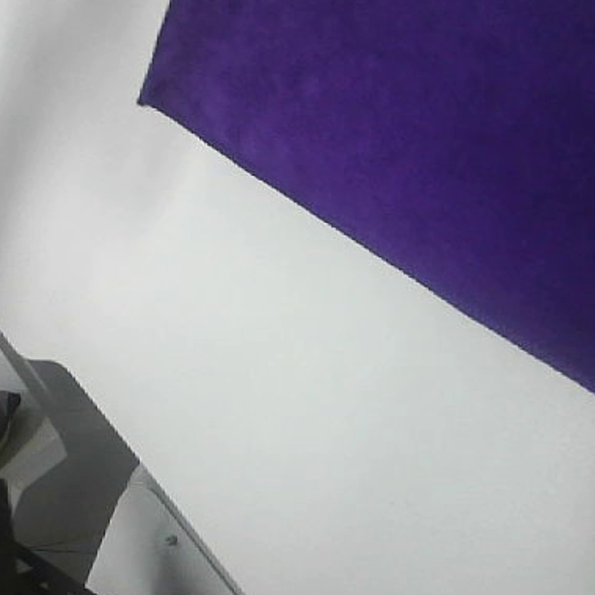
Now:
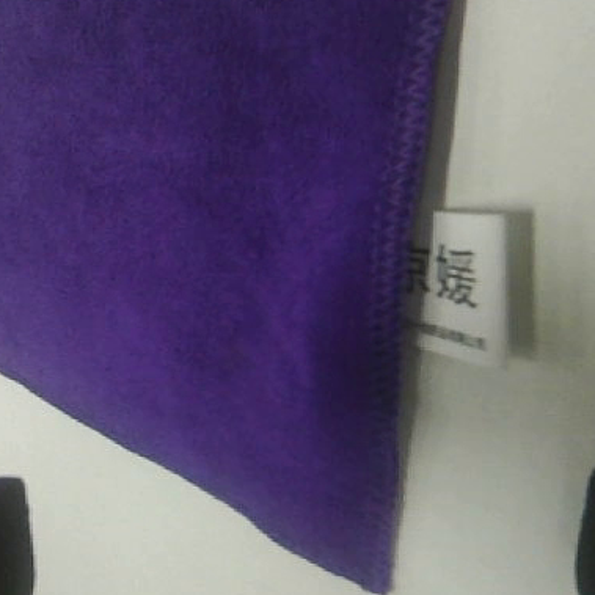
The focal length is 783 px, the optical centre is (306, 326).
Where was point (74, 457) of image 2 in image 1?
[438, 347]
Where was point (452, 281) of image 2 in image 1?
out of view
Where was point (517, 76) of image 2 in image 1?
out of view
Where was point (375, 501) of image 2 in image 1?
out of view
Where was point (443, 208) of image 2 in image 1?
out of view
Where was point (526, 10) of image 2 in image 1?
out of view
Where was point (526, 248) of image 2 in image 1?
out of view
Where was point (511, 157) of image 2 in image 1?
out of view
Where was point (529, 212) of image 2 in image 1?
out of view
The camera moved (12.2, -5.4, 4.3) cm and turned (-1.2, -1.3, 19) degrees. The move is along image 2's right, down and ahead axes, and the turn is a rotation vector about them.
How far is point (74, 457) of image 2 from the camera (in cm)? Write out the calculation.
Match in image 1: (438, 347)
Lens distortion: small
Without the rotation = (438, 347) rotated by (1.2, 1.3, -19) degrees = (453, 284)
Parallax in x = 453 - 74 = 379 px
Pixels from centre = 453 - 306 = 147 px
Depth = (focal length · move right - pixels from centre · move ahead) / parallax = (783 · 12.2 - 147 · 4.3) / 379 = (9552.6 - 632.1) / 379 = 8920.5 / 379 = 23.5 cm
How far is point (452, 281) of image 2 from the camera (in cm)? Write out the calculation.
Match in image 1: out of view, so can't triangulate
Depth by eye ≈ 12.8 cm
